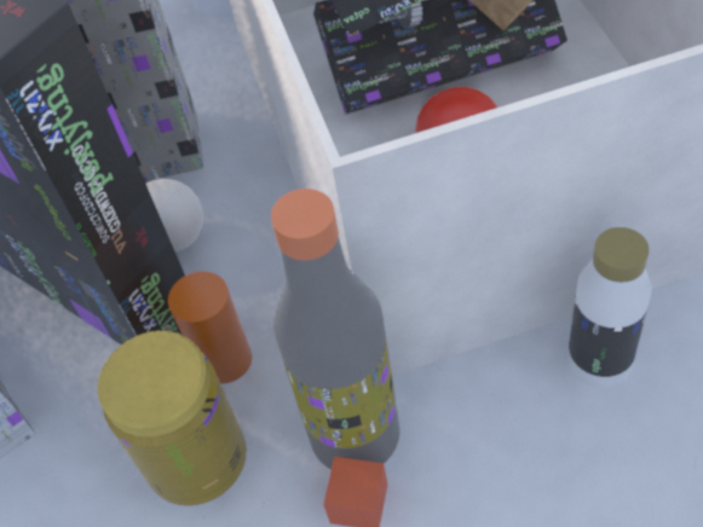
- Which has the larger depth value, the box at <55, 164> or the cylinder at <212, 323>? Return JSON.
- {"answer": "cylinder"}
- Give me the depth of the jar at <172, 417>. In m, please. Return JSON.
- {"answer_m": 0.530}
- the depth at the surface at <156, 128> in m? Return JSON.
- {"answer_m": 0.745}
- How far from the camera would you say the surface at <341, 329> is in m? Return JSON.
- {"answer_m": 0.496}
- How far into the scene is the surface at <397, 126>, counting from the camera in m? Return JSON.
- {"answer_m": 0.791}
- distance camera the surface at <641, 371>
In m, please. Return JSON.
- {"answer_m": 0.640}
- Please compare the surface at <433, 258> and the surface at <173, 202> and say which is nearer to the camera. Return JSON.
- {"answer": "surface at <433, 258>"}
